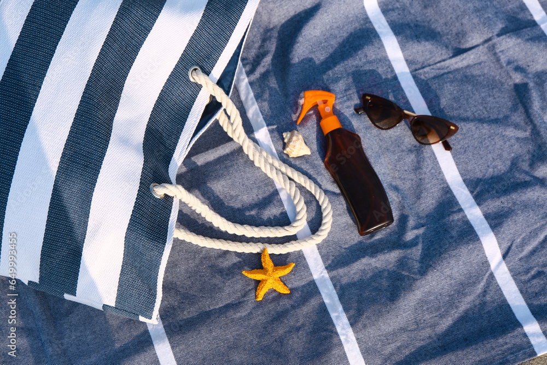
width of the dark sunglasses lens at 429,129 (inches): 1.9
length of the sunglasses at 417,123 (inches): 5.2
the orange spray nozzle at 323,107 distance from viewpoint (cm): 56.2
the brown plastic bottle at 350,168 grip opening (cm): 5.0
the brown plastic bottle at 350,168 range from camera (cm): 55.5
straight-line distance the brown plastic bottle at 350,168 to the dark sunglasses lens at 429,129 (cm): 11.5
